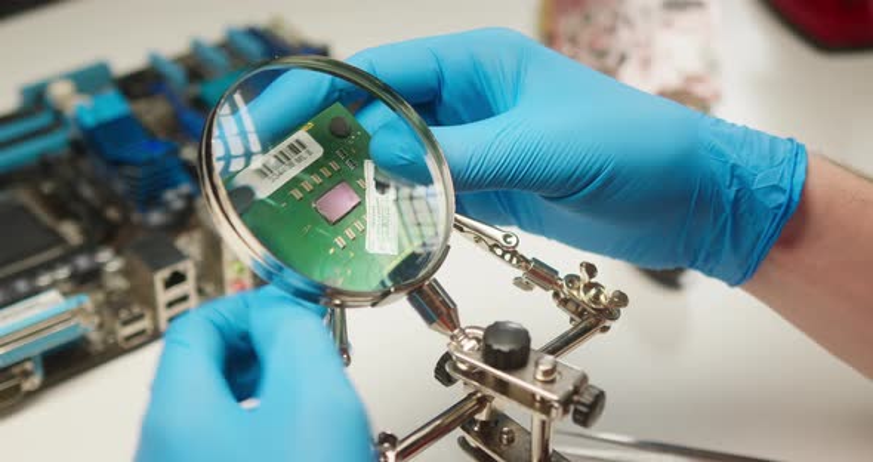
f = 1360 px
Estimate how far from the lens the blue nitrile glove at (594,154) is. Measure in centimeters. Format: JSON
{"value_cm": 42.8}
How far is the chrome magnifier rim from me, looking through this camera (centimeters)? Format: JSON
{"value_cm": 34.7}
What's the as-the-crow-flies distance from the chrome magnifier rim at (268,258) to the blue nitrile glove at (594,154) (centimeters)? Format: JSON
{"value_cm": 12.7}
please estimate depth for the barcode sticker on circuit board at (381,213)
Measure in centimeters. Format: JSON
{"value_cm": 38.1}
Report the depth value at the point at (425,209). Measure in centimeters. Format: JSON
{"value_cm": 38.4}
Estimate the camera's range to the magnifying glass. Measure in centimeters. Format: JSON
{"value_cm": 37.7}
